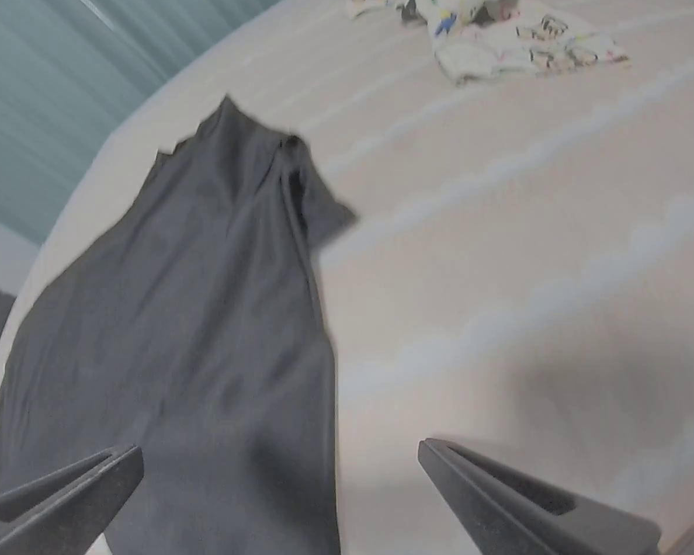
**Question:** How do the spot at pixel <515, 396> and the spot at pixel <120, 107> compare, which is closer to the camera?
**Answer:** The spot at pixel <515, 396>.

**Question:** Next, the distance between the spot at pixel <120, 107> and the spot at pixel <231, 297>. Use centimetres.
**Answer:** About 175.5 cm.

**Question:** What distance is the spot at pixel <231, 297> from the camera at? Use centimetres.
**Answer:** About 17.6 cm.

